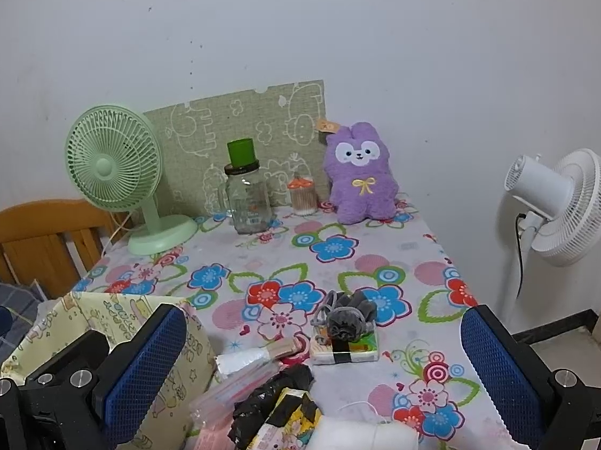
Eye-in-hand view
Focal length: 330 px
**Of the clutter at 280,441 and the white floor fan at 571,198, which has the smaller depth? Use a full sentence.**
The clutter at 280,441 and the white floor fan at 571,198 differ in depth, and the closer of them is the clutter.

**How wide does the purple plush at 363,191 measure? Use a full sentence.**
The width across the purple plush at 363,191 works out to 12 centimeters.

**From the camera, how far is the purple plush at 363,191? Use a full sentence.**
The estimated depth of the purple plush at 363,191 from the camera is 63 centimeters.

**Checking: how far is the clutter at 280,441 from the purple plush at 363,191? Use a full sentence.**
The clutter at 280,441 and the purple plush at 363,191 are 49 centimeters apart.

